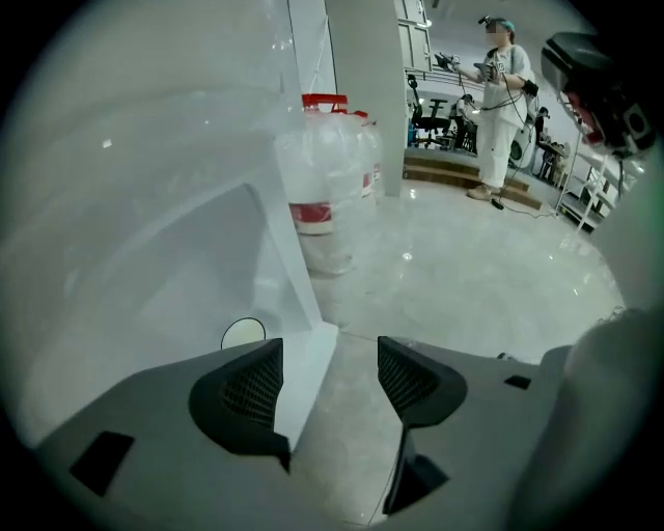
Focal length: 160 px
Q1. How far back is the spot at (347,267) relative to the spot at (248,395), as seen by the camera in metres?
A1. 0.474

Q2. What distance separates the spot at (403,194) from the camera in metres?
A2. 1.138

Q3. Checking: how far is the spot at (385,260) from my camera right now in metres?
A3. 0.568

Q4. is the spot at (309,236) closer than 0.3 metres to the camera
True or false?
A4. false

Q5. What's the camera's distance to the spot at (347,303) in metres?
A5. 0.448

Q6. How far is the spot at (390,201) from me, looking through this camera in metres?
A6. 1.024

Q7. What is the Euclidean distance between the spot at (390,201) and the spot at (248,395) in metres?
A7. 1.183

